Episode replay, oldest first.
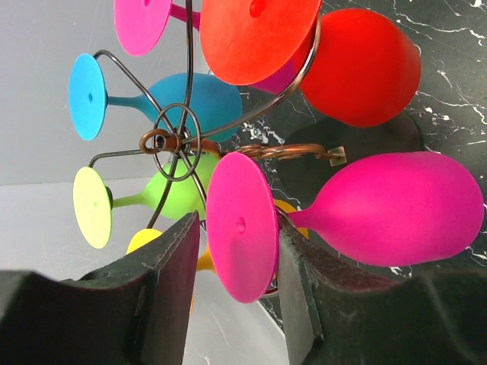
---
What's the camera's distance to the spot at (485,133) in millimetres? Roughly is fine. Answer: 344 mm
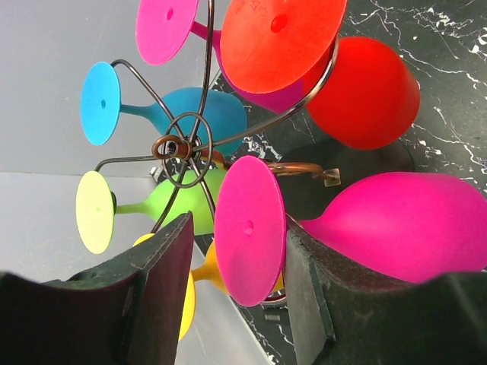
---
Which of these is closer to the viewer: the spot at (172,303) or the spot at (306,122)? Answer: the spot at (172,303)
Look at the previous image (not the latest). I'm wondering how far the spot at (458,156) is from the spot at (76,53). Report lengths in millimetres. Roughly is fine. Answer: 588 mm
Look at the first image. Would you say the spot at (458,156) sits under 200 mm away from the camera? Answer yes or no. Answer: no
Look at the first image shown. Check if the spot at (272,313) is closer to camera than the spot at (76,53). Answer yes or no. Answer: no
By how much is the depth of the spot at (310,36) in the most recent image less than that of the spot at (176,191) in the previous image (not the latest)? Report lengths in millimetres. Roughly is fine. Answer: 177 mm
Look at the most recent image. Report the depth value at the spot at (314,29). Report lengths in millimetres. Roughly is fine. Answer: 137 mm
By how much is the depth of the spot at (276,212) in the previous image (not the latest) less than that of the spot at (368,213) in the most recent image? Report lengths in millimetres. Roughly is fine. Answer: 30 mm
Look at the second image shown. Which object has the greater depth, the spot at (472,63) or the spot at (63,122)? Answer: the spot at (63,122)
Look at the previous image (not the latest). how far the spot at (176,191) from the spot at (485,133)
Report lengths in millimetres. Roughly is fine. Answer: 362 mm
